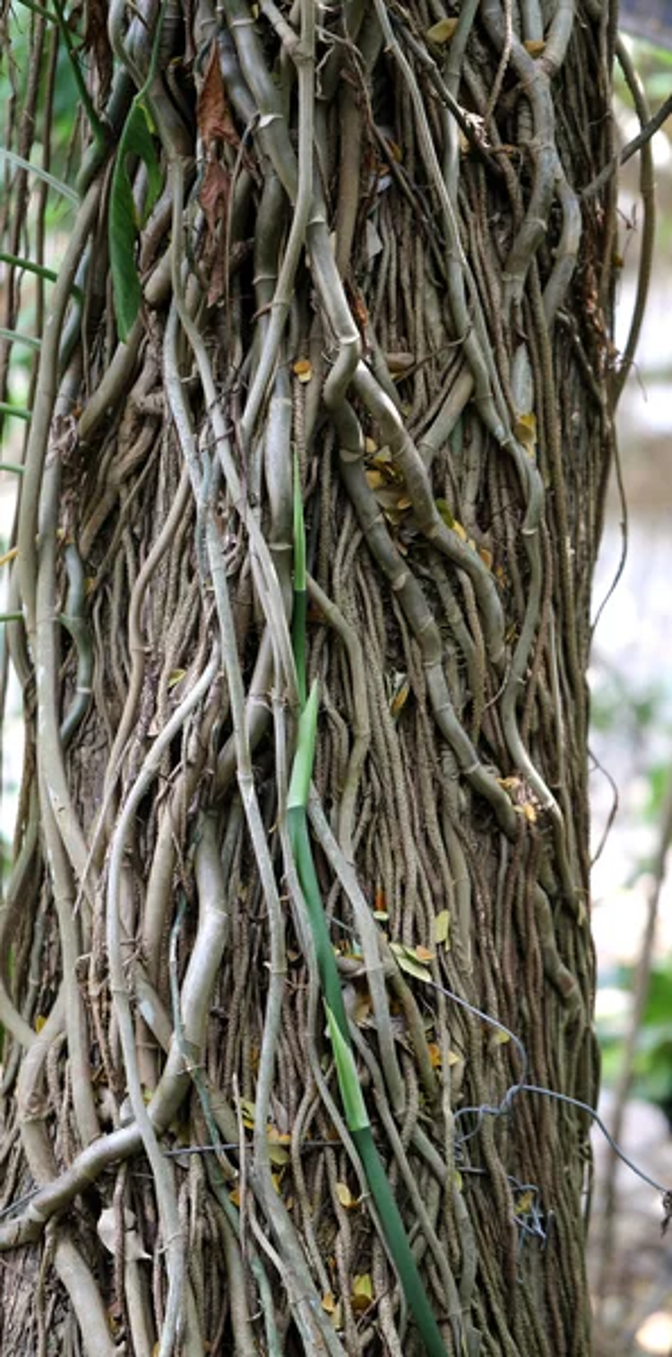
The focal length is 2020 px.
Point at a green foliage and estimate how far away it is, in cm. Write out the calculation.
Pixel: (130, 215)
Edge pixels: (121, 338), (139, 100)
Size in pixels = sqrt((139 - 121)^2 + (338 - 100)^2) = 239 px
Real size ≈ 14.9 cm
Depth = focal length * real size / size in pixels = 2020 * 14.9 / 239 = 125.9 cm
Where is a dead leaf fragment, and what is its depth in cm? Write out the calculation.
Pixel: (216, 105)
Edge pixels: (213, 44), (218, 139)
Size in pixels = sqrt((218 - 213)^2 + (139 - 44)^2) = 95 px
Real size ≈ 5.6 cm
Depth = focal length * real size / size in pixels = 2020 * 5.6 / 95 = 119.1 cm
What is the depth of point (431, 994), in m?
1.226
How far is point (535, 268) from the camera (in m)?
1.318
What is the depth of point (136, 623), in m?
1.261
